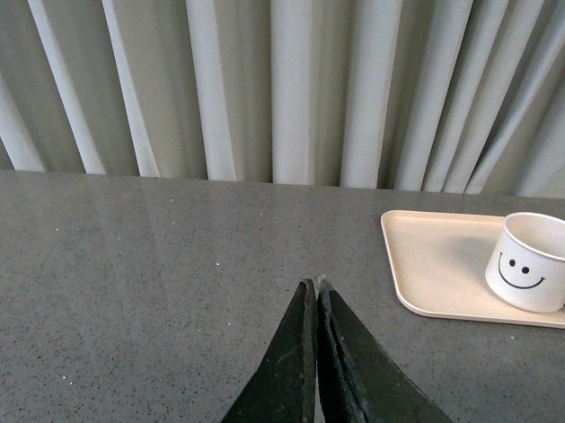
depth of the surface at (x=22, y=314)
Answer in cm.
40.4
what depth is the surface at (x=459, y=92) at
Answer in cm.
56.7
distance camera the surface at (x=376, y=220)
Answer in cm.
58.9
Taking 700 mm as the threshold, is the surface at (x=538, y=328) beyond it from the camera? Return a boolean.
false
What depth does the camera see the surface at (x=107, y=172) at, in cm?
72.8
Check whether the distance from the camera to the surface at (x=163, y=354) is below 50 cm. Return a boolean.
true
